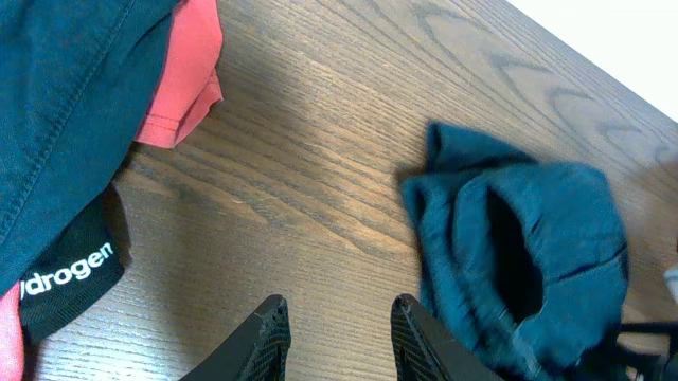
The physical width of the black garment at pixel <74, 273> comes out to 3.5 cm.
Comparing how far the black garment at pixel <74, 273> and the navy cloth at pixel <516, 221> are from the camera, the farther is the navy cloth.
